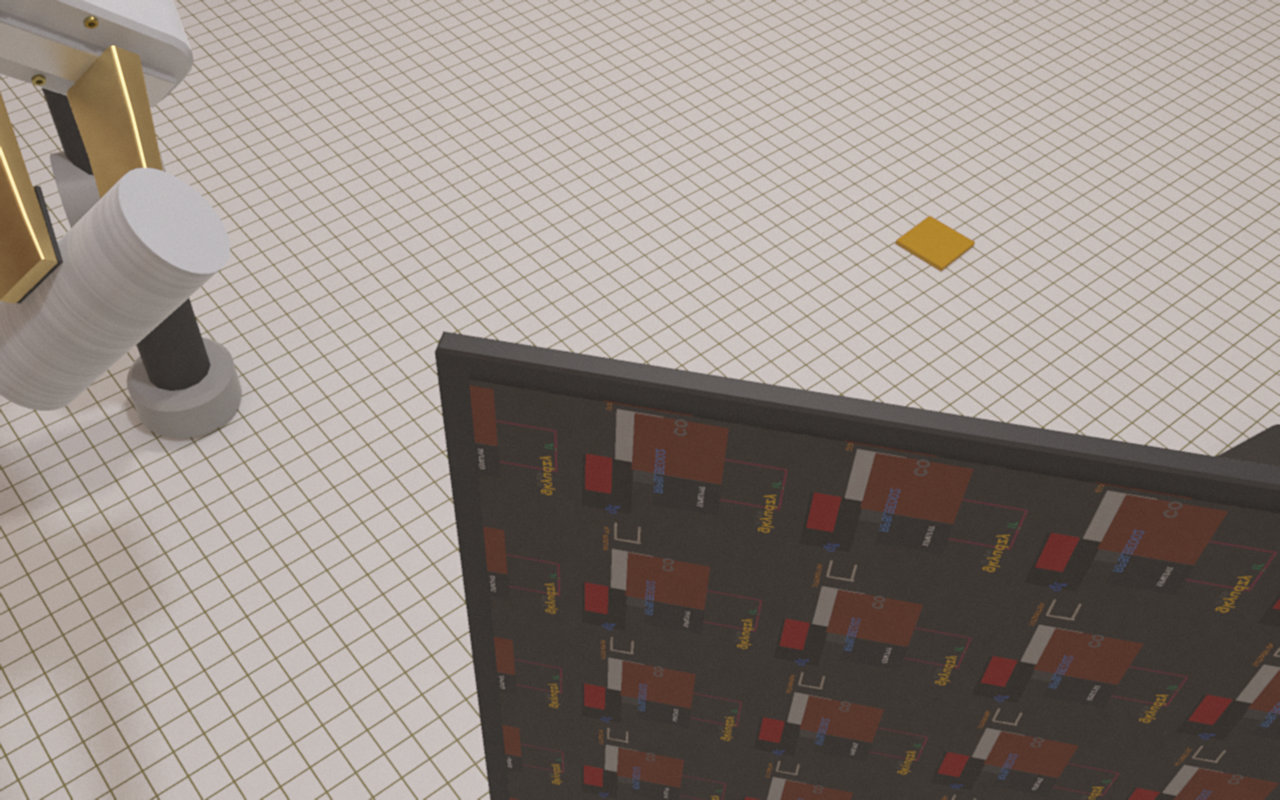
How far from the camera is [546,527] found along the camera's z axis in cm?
37.6

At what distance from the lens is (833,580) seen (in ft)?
1.210

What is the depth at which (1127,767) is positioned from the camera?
414mm

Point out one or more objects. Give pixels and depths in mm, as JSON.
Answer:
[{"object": "tile", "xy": [935, 243], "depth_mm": 1002}]

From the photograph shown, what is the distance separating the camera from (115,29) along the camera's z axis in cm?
44.7

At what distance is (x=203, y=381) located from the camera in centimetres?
83.4

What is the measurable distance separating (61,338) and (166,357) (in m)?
0.439

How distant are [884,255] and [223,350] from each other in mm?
507

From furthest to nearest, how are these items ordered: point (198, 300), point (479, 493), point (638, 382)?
1. point (198, 300)
2. point (479, 493)
3. point (638, 382)

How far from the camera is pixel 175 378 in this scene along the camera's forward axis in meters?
0.819

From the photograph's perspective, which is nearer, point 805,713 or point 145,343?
point 805,713

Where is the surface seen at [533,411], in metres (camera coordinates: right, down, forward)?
(-0.029, 0.003, 0.338)

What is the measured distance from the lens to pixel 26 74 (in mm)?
449

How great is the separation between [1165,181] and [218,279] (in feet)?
2.585

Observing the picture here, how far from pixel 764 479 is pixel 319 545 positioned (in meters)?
0.514

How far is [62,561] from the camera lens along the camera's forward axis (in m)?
0.776

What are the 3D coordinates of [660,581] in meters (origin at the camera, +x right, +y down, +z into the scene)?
(0.006, 0.056, 0.386)

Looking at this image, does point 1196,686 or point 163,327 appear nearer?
point 1196,686
